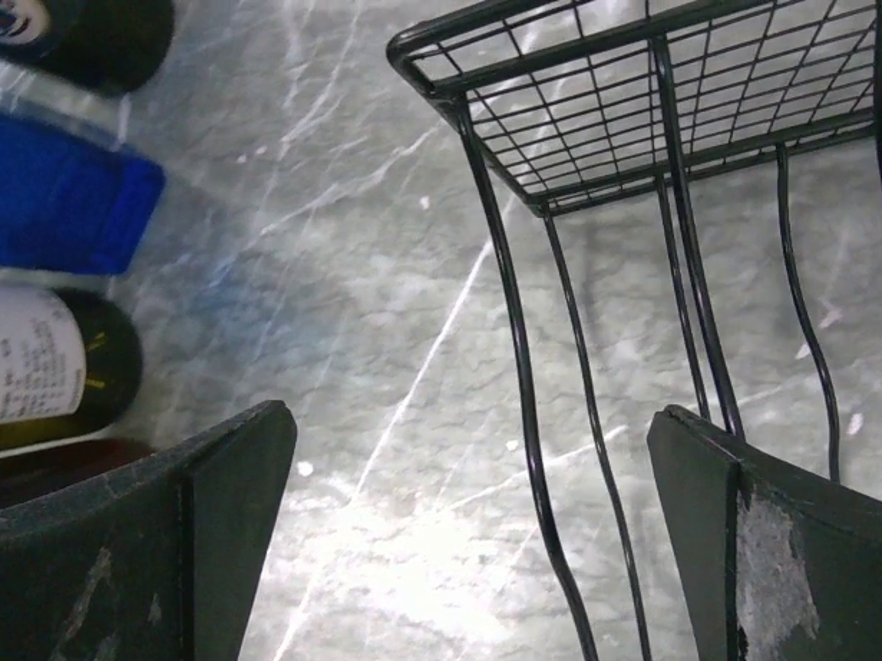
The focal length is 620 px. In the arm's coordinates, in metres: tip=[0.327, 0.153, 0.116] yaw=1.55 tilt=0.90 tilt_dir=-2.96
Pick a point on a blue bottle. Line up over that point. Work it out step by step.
Blue bottle: at (5, 194)
Spot straight below the gripper: (550, 386)
Error right in the picture ≈ -0.198 m
Error up in the picture ≈ 0.075 m
Picture right, in the arm's axes = (cos(yaw), sin(yaw)) = (cos(1.55), sin(1.55)) = (0.021, 1.000)
Picture up, in the arm's axes = (-sin(yaw), cos(yaw)) = (-1.000, 0.021)
Move = error right * picture right + error up * picture up = -0.198 * (0.021, 1.000) + 0.075 * (-1.000, 0.021) = (-0.079, -0.196) m
Goal = tip + move = (0.327, 0.153) + (-0.079, -0.196) = (0.248, -0.043) m
Distance to move = sqrt((-0.079)^2 + (-0.196)^2) = 0.211 m
Lined up before moving (within 0.02 m)? 0.211 >= 0.02, so no
